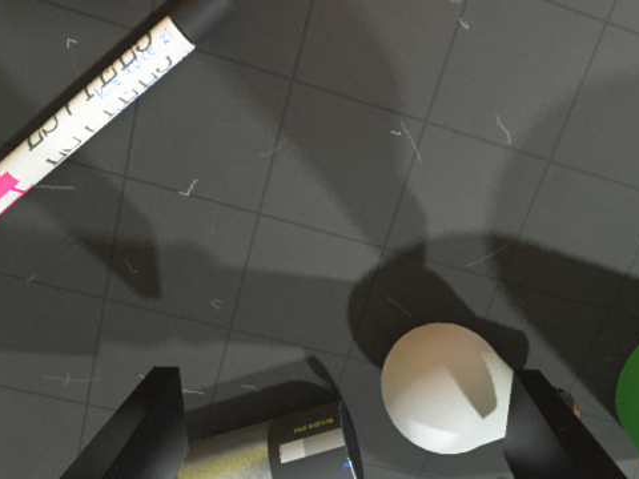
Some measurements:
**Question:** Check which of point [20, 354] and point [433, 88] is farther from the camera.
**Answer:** Point [20, 354]

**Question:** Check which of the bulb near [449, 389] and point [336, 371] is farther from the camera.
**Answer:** Point [336, 371]

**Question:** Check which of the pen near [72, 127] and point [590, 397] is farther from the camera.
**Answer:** Point [590, 397]

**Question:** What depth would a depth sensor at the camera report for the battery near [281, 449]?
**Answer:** 4.9 inches

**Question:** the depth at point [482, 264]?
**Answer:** 5.1 inches

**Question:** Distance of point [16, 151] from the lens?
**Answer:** 4.6 inches

